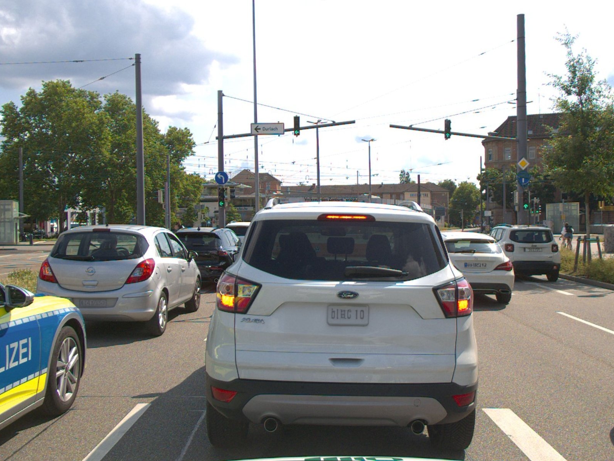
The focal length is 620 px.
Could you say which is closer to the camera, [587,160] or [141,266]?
[141,266]

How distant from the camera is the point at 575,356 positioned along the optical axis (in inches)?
296

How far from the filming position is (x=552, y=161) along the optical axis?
20.8 meters

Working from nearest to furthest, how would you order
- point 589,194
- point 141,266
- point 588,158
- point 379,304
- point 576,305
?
point 379,304
point 141,266
point 576,305
point 588,158
point 589,194

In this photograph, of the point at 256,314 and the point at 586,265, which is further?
the point at 586,265

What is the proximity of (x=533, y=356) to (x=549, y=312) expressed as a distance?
426cm

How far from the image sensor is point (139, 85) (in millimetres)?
21718

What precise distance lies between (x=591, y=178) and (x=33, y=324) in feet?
58.5

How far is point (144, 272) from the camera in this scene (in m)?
8.35

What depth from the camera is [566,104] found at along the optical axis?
20.2m

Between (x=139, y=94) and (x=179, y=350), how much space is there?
51.6ft

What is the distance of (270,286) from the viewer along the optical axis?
362cm

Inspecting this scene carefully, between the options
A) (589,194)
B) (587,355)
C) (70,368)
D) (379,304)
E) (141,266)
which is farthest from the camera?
(589,194)

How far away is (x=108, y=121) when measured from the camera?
79.1m

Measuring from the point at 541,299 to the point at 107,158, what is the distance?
243 feet

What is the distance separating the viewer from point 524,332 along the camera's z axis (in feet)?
30.5

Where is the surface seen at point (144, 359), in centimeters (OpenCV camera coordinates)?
(-187, 140, 715)

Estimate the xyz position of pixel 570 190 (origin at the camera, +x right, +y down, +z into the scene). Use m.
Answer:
(8.84, -1.28, 20.59)

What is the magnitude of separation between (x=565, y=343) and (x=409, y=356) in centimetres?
585

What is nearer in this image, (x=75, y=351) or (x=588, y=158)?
(x=75, y=351)

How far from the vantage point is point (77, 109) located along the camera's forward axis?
76900 mm

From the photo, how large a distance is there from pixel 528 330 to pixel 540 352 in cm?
171

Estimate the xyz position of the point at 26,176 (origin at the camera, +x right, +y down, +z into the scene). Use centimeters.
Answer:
(-3497, -644, 7799)
